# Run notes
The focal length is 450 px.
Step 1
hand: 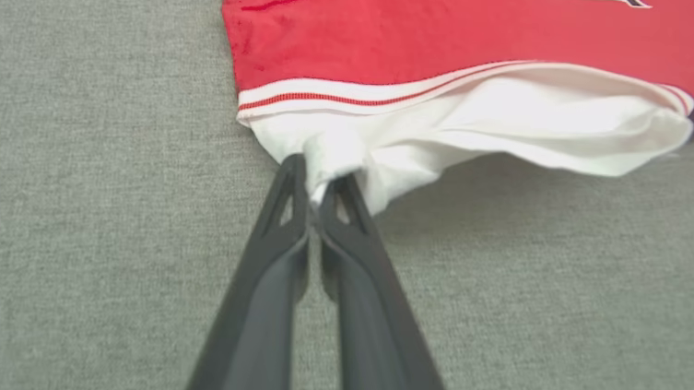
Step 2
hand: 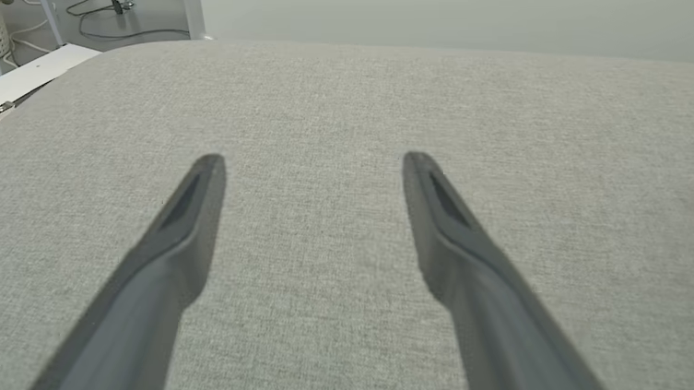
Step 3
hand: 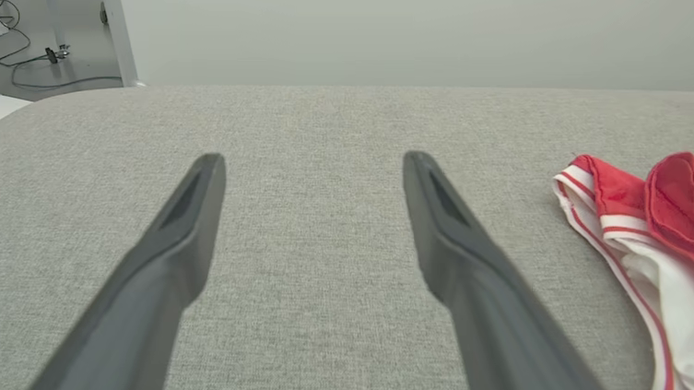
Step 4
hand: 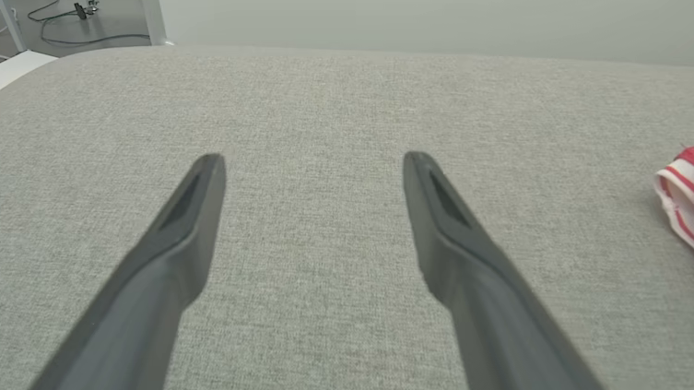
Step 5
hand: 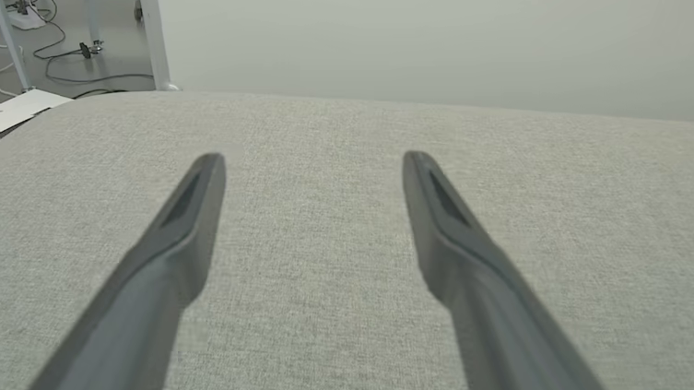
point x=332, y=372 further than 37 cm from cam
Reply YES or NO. NO.
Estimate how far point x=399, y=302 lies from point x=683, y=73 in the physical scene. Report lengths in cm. 63.2
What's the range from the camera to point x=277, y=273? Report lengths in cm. 26.8
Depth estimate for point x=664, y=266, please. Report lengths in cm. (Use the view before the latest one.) 23.8
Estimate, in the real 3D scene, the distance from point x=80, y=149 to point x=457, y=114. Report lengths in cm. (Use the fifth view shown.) 35.3
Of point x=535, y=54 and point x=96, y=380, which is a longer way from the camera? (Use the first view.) point x=535, y=54
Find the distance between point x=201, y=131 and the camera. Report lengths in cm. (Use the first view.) 17.5
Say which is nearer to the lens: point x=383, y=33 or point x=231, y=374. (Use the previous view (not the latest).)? point x=231, y=374
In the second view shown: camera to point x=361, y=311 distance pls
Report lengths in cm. 21.2
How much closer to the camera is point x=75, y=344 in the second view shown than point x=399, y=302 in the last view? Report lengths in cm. 19.9
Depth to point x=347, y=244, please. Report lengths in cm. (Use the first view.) 8.0
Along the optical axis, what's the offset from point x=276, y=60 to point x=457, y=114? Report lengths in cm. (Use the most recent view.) -23.4
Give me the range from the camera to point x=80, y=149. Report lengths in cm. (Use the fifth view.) 36.5
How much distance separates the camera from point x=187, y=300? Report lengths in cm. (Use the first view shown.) 15.2
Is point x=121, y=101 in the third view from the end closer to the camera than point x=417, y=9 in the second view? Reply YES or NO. YES.
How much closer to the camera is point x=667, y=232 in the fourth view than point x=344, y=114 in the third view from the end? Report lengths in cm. 15.8
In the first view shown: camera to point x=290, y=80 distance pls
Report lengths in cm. 18.2
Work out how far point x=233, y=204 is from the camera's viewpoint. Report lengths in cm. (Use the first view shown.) 16.6
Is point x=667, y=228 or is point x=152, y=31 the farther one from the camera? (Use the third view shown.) point x=152, y=31
